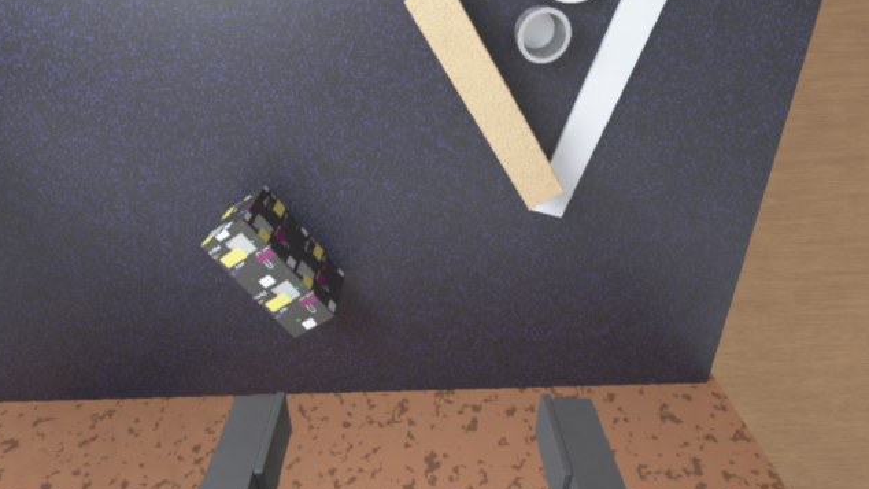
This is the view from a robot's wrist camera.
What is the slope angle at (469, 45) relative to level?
0°.
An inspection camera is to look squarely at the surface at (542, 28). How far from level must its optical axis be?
90°.
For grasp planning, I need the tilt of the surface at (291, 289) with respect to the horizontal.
0°.
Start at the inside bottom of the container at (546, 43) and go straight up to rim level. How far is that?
0.028 m.
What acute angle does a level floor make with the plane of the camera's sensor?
31°.
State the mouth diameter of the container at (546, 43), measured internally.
0.030 m.
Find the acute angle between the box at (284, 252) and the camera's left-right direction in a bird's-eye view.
57°.
